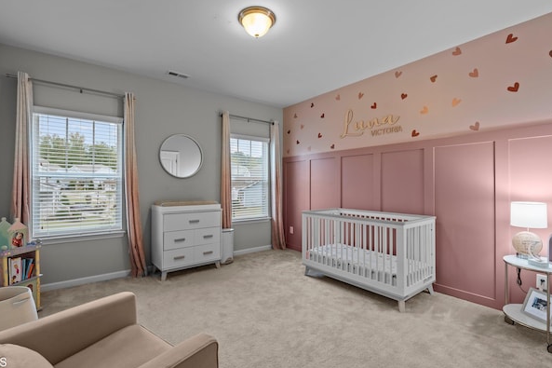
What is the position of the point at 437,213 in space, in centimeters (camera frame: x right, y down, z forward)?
(173, 32, 293)

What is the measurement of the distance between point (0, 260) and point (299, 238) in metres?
3.63

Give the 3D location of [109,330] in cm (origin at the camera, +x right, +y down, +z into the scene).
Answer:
(-86, 75, 139)

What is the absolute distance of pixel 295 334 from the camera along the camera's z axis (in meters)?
2.07

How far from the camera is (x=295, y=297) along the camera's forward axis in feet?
8.99

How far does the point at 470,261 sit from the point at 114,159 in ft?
13.4

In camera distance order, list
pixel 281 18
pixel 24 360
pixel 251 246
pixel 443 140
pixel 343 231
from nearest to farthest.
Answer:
pixel 24 360, pixel 281 18, pixel 443 140, pixel 343 231, pixel 251 246

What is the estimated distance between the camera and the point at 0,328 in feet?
4.57

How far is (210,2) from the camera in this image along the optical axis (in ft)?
6.75

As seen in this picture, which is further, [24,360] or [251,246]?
[251,246]

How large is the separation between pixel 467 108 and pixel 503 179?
2.47 feet

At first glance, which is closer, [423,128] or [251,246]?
[423,128]

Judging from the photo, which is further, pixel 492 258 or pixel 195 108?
pixel 195 108

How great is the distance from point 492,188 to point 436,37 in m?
1.51

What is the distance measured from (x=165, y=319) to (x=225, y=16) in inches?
102

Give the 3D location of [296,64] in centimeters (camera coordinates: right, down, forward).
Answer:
(24, -139, 315)

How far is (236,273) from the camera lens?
3467 mm

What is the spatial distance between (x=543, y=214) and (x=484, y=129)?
0.91m

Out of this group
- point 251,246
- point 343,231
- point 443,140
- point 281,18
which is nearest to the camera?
point 281,18

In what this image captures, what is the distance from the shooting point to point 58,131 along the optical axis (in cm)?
294

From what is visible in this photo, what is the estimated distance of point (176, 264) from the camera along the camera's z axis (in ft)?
10.8

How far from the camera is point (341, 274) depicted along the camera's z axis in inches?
117

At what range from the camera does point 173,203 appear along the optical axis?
343 centimetres
